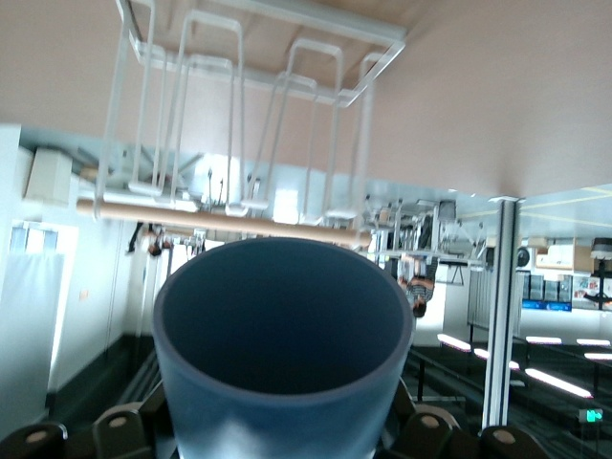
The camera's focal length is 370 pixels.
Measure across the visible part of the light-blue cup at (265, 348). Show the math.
Real size ≈ 6.2 cm
Opposite edges: (156, 348), (407, 348)
Size in the image = 407 - 156 = 251 px
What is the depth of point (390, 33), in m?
0.299
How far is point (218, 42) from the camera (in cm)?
33.9
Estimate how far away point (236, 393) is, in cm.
7.8
